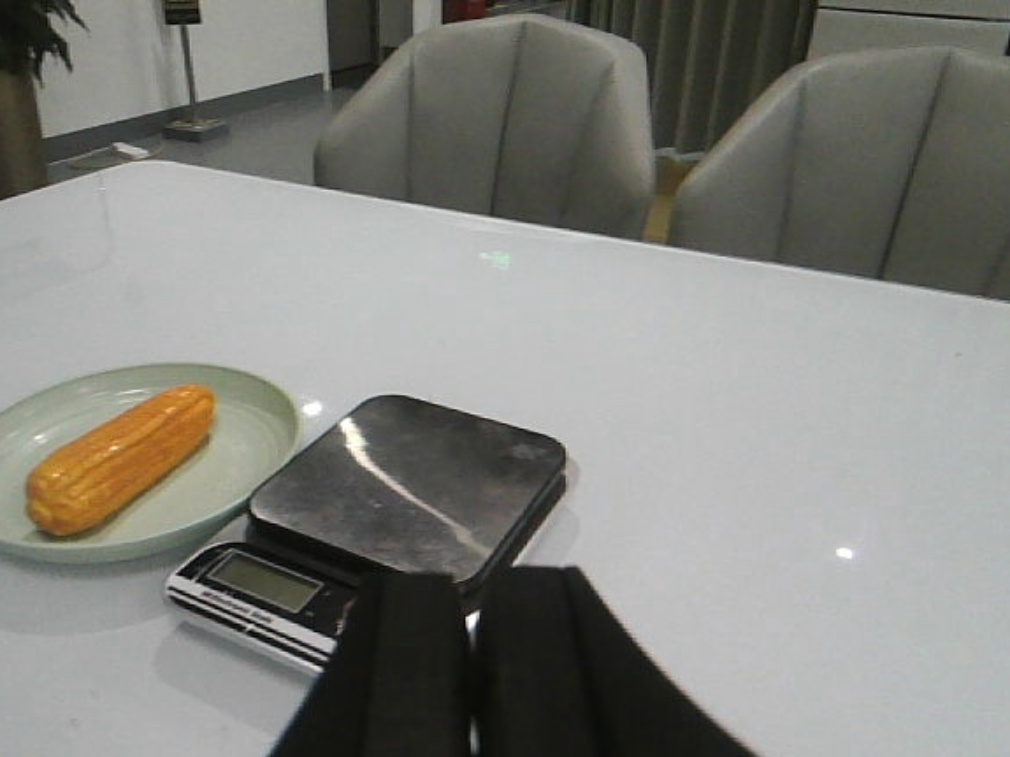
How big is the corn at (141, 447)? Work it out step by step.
Actual size: about 12.4 cm
Opposite edges: (29, 516), (213, 405)
Size in pixels = sqrt((213 - 29)^2 + (516 - 405)^2) = 215 px
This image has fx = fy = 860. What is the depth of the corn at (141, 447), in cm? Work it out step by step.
Depth = focal length * actual size / size in pixels = 860 * 12.4 / 215 = 49.6 cm
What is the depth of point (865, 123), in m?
1.04
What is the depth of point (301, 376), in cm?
64.6
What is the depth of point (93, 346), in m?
0.69
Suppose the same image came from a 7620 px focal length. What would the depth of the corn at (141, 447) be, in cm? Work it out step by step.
Depth = focal length * actual size / size in pixels = 7620 * 12.4 / 215 = 439.5 cm
